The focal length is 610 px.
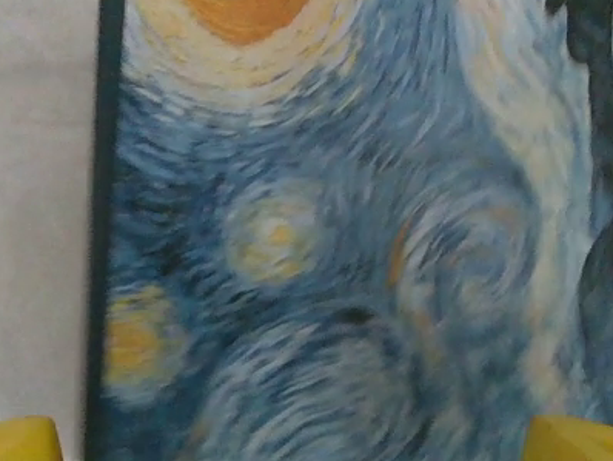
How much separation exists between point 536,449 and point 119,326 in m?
0.064

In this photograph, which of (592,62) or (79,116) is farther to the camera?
(79,116)

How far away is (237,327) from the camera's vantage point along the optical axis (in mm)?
89

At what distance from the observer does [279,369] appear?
0.092 m

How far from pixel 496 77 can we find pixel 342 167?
0.028m

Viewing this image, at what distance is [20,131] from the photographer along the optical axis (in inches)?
5.73

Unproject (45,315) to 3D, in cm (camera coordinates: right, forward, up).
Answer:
(-6.8, 15.5, -2.2)

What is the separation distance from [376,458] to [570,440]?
0.103 feet

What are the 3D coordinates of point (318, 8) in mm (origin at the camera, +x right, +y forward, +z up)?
(2, 84, 31)

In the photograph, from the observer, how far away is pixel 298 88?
0.278 feet

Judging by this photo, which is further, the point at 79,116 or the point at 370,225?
the point at 79,116

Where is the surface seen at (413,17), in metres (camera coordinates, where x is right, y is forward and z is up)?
(0.016, 0.088, 0.031)

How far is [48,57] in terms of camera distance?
14.4 cm

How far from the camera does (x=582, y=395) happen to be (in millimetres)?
110

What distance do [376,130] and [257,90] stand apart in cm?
1.9

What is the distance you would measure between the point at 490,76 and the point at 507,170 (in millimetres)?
15

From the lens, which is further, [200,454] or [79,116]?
[79,116]

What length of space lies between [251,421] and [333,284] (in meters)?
0.024

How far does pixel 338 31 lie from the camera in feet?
0.279

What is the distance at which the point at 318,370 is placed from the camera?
0.307 feet

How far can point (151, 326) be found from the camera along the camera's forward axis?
85mm
